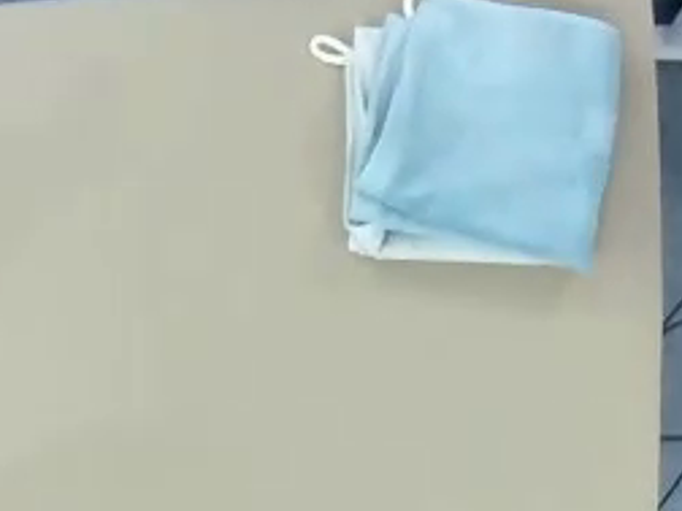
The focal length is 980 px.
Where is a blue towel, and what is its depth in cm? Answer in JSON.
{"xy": [485, 141], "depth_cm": 70.0}
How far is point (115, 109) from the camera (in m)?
0.757
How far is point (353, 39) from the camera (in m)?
0.740
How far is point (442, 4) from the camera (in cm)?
70.0
